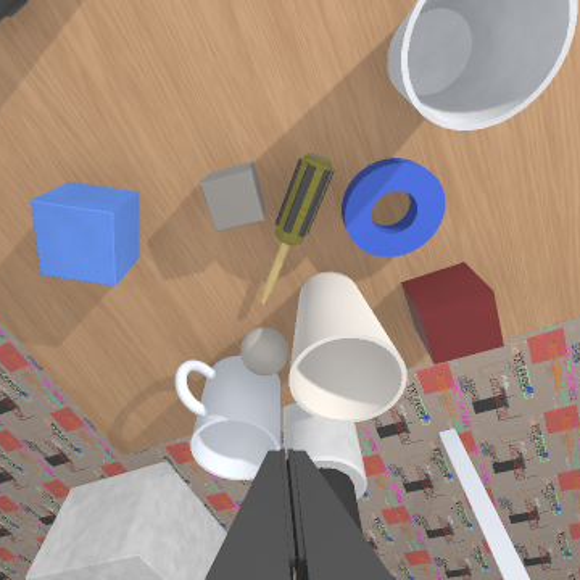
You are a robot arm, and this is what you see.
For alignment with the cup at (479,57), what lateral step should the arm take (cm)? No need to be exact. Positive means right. 13
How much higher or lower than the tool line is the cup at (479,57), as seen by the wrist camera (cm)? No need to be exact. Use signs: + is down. -11
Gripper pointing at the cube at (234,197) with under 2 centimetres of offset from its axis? no
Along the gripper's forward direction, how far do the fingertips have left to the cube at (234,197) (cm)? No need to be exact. 19
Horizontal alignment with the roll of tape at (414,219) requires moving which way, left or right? right
